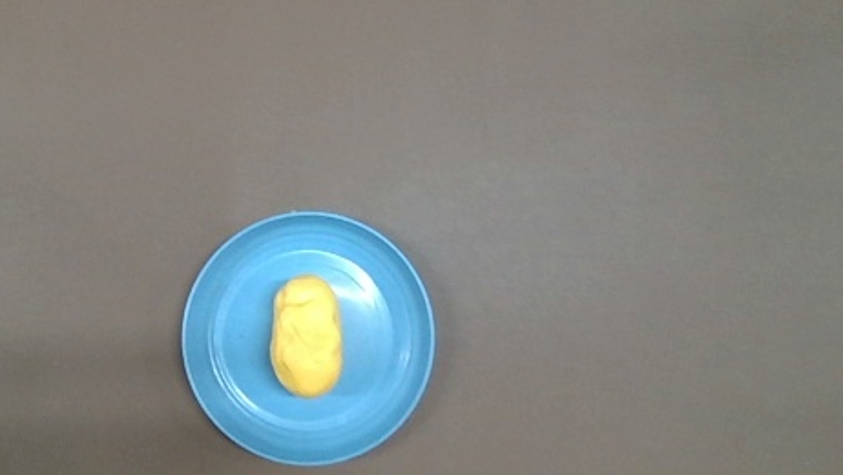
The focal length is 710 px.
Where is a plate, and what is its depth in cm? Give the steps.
Position in the image: (225, 380)
Edge pixels: (181, 338), (435, 338)
Span in pixels = 435 - 181 = 254 px
Real span ≈ 19.9 cm
Distance = focal length · real span / span in pixels = 710 · 19.9 / 254 = 55.6 cm
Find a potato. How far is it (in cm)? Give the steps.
Position in the image: (307, 335)
Edge pixels: (306, 274), (306, 397)
Span in pixels = 397 - 274 = 123 px
Real span ≈ 9.0 cm
Distance = focal length · real span / span in pixels = 710 · 9.0 / 123 = 52.0 cm
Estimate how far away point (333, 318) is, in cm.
52.2
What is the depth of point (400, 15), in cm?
59.0
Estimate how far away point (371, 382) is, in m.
0.56
